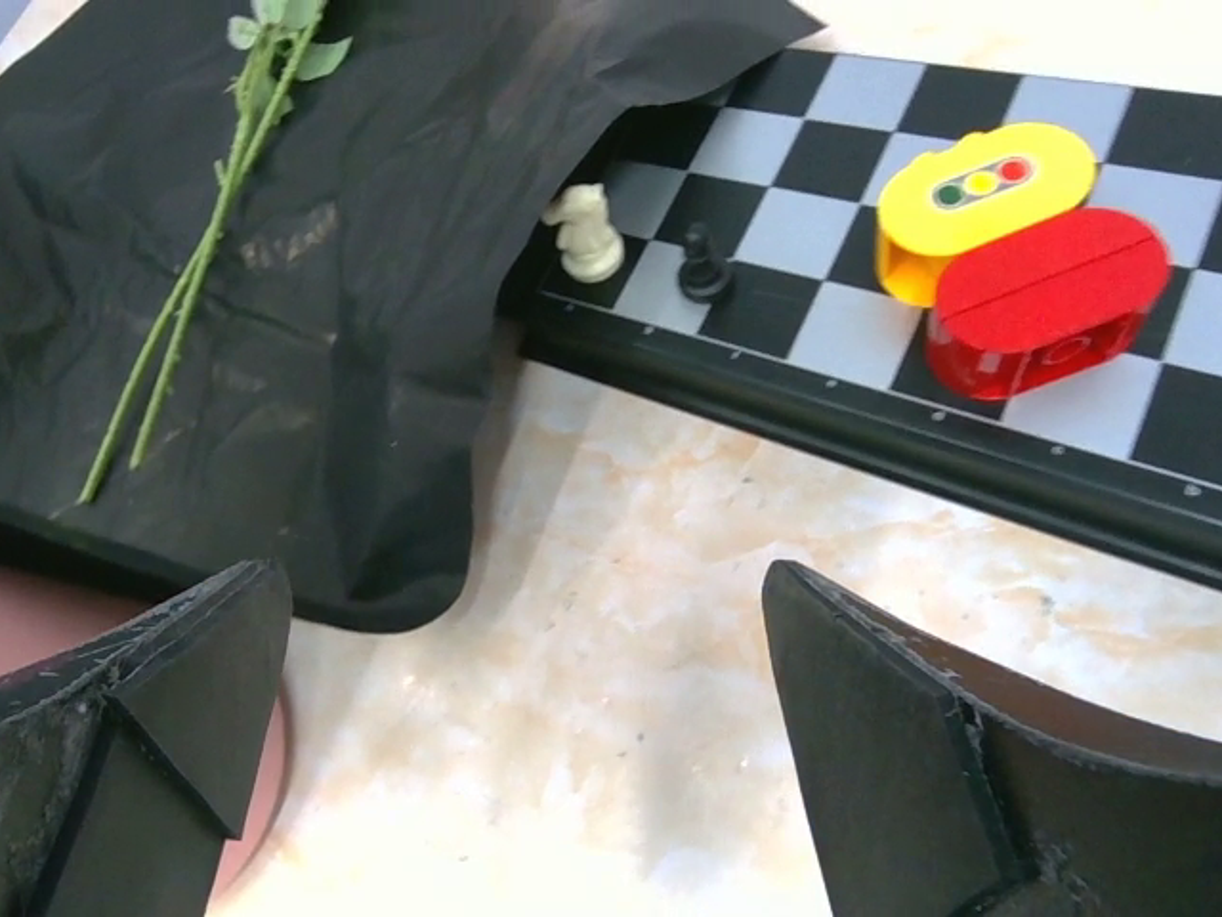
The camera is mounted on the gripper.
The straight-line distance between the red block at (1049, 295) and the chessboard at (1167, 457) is 6.0cm.
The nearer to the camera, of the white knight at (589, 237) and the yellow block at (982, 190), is the yellow block.
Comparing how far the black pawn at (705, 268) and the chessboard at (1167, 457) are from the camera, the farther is the black pawn.
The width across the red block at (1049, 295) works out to 4.7cm.
